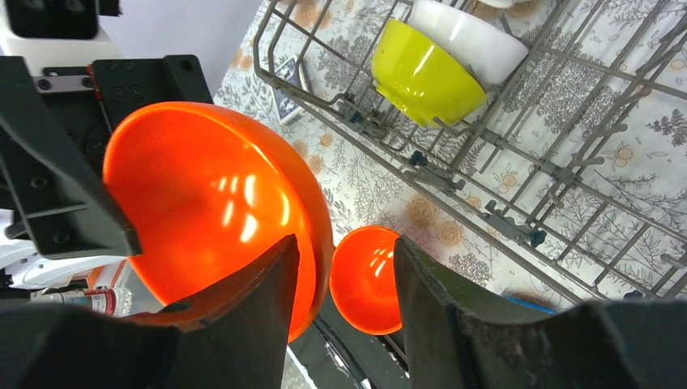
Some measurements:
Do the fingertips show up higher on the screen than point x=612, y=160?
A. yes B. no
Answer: B
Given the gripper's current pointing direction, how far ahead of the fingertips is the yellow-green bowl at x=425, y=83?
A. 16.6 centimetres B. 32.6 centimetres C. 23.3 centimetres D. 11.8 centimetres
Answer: A
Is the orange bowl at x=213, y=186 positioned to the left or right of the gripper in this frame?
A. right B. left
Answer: B
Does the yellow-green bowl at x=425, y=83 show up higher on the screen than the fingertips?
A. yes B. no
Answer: A
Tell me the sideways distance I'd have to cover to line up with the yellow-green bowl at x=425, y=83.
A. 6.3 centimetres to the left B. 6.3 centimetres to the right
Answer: B
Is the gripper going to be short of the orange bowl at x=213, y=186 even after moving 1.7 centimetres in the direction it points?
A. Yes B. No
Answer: A
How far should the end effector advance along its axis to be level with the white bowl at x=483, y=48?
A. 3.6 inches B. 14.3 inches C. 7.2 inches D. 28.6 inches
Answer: C
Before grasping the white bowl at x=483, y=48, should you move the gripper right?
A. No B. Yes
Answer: B
